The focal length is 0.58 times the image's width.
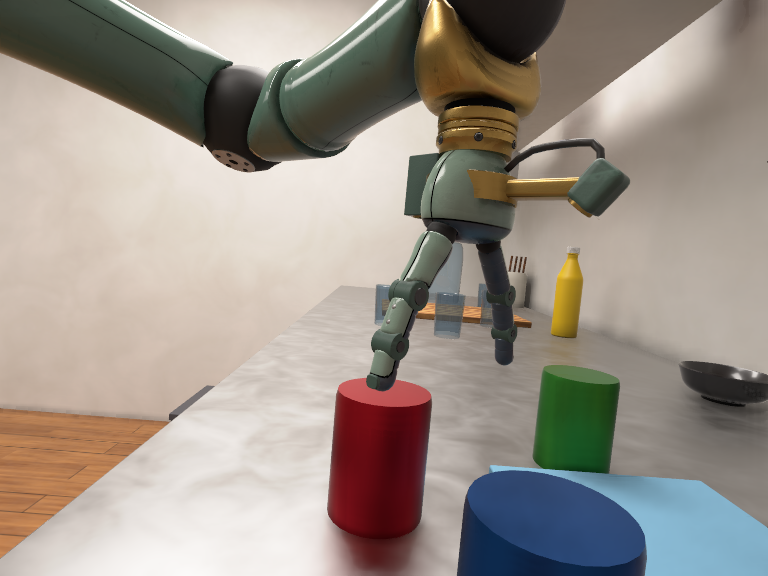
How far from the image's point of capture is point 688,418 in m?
0.590

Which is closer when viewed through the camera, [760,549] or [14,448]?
[760,549]

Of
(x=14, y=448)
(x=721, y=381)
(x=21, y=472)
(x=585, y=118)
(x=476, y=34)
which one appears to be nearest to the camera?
(x=476, y=34)

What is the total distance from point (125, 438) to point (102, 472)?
381 mm

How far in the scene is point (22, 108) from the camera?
2.588 metres

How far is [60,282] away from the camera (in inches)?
104.85

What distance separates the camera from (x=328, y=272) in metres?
2.673

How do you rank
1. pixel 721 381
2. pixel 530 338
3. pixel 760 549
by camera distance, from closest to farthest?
pixel 760 549 < pixel 721 381 < pixel 530 338

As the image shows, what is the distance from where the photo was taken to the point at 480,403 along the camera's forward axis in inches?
22.75

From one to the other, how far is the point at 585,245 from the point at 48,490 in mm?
2334

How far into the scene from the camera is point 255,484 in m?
0.337

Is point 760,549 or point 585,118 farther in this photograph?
point 585,118

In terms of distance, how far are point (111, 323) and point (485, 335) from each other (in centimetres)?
242.9

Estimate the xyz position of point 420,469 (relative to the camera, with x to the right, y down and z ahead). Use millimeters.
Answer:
(24, 118, 296)

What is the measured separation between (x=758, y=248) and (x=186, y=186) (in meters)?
2.620

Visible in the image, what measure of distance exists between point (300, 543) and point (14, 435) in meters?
2.897

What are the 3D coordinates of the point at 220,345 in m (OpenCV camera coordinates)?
(-0.972, 0.342, 2.699)

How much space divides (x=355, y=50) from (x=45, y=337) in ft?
10.397

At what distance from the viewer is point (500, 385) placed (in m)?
0.672

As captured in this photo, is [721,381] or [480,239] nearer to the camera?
[480,239]

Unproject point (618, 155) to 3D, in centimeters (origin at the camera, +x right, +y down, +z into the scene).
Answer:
(67.6, -38.2, 130.9)

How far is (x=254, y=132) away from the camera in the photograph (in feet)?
1.144

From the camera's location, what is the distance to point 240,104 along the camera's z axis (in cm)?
35.5
